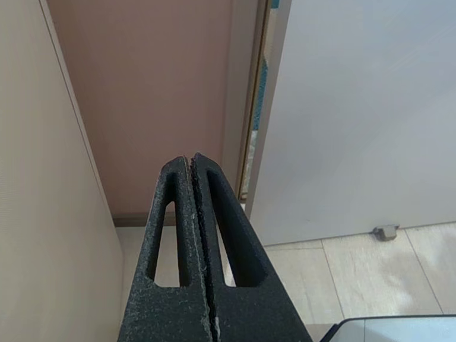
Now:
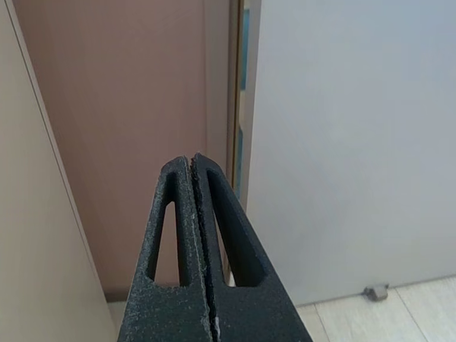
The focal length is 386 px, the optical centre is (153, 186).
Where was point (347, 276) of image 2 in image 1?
[358, 216]
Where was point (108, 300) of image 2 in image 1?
[116, 224]
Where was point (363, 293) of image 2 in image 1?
[372, 232]
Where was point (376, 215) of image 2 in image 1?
[400, 157]
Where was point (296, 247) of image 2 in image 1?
[311, 185]
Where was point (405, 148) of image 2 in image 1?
[447, 86]
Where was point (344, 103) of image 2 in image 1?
[388, 30]
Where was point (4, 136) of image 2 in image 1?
[6, 55]
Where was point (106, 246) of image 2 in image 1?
[115, 172]
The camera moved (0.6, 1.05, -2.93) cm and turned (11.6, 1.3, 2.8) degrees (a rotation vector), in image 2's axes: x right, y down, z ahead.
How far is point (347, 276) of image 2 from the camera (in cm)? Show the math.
Same point in image 1: (358, 216)
Lens distortion: small
Without the rotation = (358, 216) rotated by (-11.6, -1.3, -2.8) degrees = (357, 286)
Shift in x = 357 - 347 = 10 px
Pixels from centre = 357 - 153 = 204 px
Depth = (focal length · move right - pixels from centre · move ahead) / shift = (386 · 0.6 - 204 · (-2.93)) / 10 = (231.6 - (-597.72)) / 10 = 829.32 / 10 = 82.9 cm
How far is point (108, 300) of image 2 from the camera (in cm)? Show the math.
Same point in image 1: (116, 224)
Lens distortion: small
Without the rotation = (116, 224) rotated by (-11.6, -1.3, -2.8) degrees = (109, 308)
Shift in y = 308 - 300 = 8 px, too small to triangulate
Depth by eye ≈ 94.8 cm
